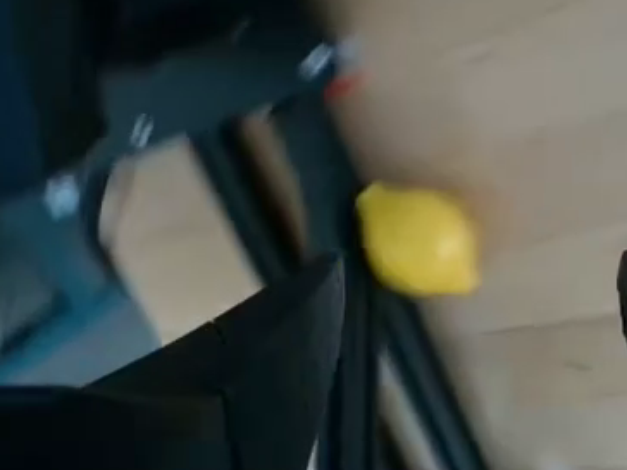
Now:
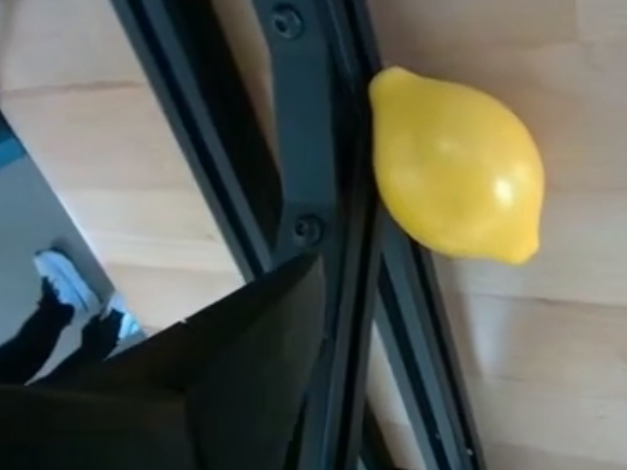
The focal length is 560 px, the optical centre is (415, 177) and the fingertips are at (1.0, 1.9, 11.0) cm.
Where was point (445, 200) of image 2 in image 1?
[412, 261]
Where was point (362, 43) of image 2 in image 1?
[351, 176]
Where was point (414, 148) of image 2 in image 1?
[389, 233]
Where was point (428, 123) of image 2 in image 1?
[396, 217]
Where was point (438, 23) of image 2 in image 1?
[394, 153]
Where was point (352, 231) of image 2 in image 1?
[357, 298]
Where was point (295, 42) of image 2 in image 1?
[310, 180]
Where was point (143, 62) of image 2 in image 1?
[220, 205]
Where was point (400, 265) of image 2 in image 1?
[396, 314]
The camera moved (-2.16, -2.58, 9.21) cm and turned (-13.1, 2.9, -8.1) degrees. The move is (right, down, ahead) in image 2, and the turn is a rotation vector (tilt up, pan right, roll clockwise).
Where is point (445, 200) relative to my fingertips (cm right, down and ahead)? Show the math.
Same point in image 1: (412, 261)
Lens distortion: small
Corrected for the turn = (412, 261) rotated by (13.1, -2.9, 8.1) degrees = (381, 129)
Shift in y = 129 - 200 = -71 px
Pixels from centre = 129 - 177 = -48 px
Depth = (focal length * move down - pixels from centre * move ahead) / shift = (560 * (-2.58) - (-48) * 9.21) / (-71) = (-1444.8 - (-442.08)) / (-71) = -1002.72 / (-71) = 14.1 cm
Right of the camera = (x - centre x) * depth / focal length = (445 - 415) * 14.1 / 560 = 0.8 cm
Down from the camera = (y - centre y) * depth / focal length = (200 - 177) * 14.1 / 560 = 0.6 cm
Offset = (right, down, depth) - fingertips = (0.8, 0.6, 14.1) - (1.0, 1.9, 11.0) = (-0.2, -1.3, 3.1) cm
Between the fingers? no
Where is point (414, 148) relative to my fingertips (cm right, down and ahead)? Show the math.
Same point in image 1: (389, 233)
Lens distortion: small
Corrected for the turn = (389, 233) rotated by (13.1, -2.9, 8.1) degrees = (362, 98)
Shift in x = 362 - 414 = -52 px
Pixels from centre = 362 - 415 = -53 px
Depth = (focal length * move right - pixels from centre * move ahead) / shift = (560 * (-2.16) - (-53) * 9.21) / (-52) = (-1209.6 - (-488.13)) / (-52) = -721.47 / (-52) = 13.9 cm
Right of the camera = (x - centre x) * depth / focal length = (414 - 415) * 13.9 / 560 = 0.0 cm
Down from the camera = (y - centre y) * depth / focal length = (148 - 177) * 13.9 / 560 = -0.7 cm
Offset = (right, down, depth) - fingertips = (0.0, -0.7, 13.9) - (1.0, 1.9, 11.0) = (-1.0, -2.6, 2.9) cm
Between the fingers? no
